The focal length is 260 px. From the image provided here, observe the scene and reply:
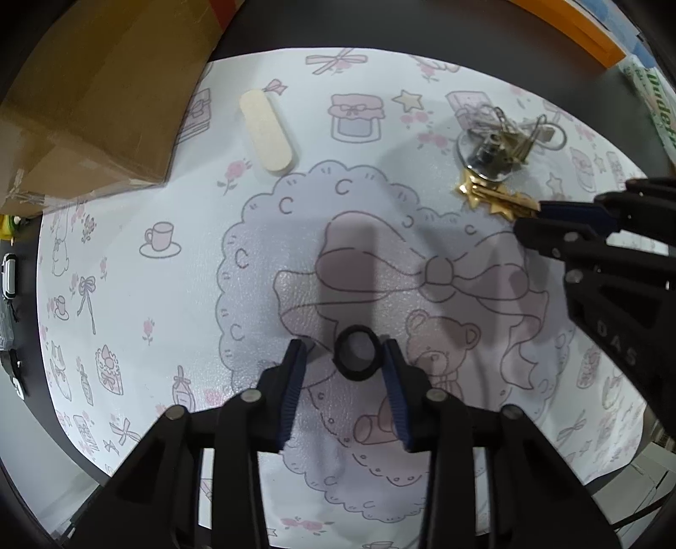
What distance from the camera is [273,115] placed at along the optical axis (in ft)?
0.391

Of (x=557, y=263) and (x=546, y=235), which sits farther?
(x=557, y=263)

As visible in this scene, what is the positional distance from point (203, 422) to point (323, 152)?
134 mm

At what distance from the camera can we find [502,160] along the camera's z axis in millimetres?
114

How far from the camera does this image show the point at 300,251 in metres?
0.127

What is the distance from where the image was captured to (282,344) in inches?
5.01

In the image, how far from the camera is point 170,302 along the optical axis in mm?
127

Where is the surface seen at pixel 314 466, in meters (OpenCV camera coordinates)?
(-0.018, 0.114, 0.128)

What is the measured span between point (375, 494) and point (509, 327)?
13.7 cm

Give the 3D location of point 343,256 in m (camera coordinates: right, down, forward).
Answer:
(0.000, -0.011, 0.127)

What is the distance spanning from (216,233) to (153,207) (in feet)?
0.182

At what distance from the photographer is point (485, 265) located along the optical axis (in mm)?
127

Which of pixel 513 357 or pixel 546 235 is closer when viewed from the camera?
pixel 546 235

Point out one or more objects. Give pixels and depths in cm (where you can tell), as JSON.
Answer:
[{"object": "wooden stick", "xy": [266, 126], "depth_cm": 11.9}, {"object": "small black ring", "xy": [356, 354]}, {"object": "cardboard box", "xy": [97, 97]}, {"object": "patterned mat", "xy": [168, 295], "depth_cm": 12.7}]

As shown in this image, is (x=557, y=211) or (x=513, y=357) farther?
(x=513, y=357)

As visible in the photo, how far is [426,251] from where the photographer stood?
0.418 ft

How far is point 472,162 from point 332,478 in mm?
209

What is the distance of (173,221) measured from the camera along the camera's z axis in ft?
0.418
